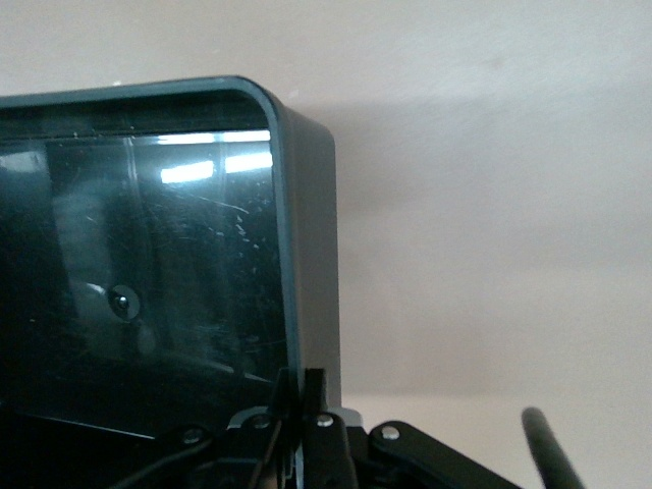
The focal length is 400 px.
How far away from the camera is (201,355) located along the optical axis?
9.81 inches

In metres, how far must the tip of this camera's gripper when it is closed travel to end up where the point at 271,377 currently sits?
0.081

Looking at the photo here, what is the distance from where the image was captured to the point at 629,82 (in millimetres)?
272

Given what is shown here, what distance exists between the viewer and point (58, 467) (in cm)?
24.6

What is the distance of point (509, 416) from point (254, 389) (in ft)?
0.875

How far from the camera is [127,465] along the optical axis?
9.7 cm

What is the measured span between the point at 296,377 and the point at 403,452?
47mm

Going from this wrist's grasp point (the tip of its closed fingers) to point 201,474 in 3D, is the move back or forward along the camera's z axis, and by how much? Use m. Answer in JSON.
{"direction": "back", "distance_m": 0.060}

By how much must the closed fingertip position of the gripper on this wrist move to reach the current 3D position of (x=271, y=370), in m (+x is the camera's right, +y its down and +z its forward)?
(-0.024, 0.015, 0.074)

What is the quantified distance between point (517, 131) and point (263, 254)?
0.207 meters

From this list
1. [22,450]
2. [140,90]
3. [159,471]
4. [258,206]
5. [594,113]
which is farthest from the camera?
[594,113]

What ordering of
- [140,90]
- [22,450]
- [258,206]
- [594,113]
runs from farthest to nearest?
[594,113], [22,450], [258,206], [140,90]

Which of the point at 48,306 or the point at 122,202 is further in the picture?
the point at 48,306

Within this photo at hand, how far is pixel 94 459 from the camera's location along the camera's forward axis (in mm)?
252

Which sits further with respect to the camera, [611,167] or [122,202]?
[611,167]

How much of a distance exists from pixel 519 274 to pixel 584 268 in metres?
0.052

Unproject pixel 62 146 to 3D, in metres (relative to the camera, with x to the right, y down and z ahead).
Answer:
(-0.147, -0.055, 0.216)

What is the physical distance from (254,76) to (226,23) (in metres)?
0.039

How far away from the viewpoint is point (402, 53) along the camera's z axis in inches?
10.89

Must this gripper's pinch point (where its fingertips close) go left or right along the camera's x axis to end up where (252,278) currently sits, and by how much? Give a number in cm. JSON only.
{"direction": "left", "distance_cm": 3.4}

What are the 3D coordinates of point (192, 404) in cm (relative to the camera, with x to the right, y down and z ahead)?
(-8.9, 10.3, 25.5)

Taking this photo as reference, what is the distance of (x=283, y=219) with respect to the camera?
11.8cm

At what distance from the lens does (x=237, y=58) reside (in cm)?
28.5

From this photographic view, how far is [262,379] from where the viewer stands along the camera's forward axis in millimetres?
241

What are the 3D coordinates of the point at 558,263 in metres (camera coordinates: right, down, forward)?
(0.188, 0.014, 0.320)

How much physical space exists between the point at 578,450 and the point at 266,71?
449 millimetres

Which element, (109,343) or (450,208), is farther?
(450,208)
